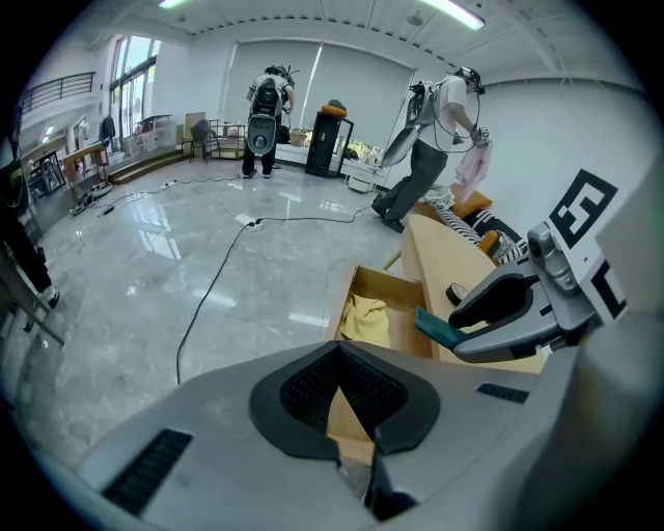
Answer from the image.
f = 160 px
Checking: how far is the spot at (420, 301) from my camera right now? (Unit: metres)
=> 0.372
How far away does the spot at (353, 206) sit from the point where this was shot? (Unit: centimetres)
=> 176.0
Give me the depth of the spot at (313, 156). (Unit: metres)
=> 2.312
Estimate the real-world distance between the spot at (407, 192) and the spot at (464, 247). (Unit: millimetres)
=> 998
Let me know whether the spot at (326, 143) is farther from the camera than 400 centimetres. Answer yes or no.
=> no
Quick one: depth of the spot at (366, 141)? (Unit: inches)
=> 98.2
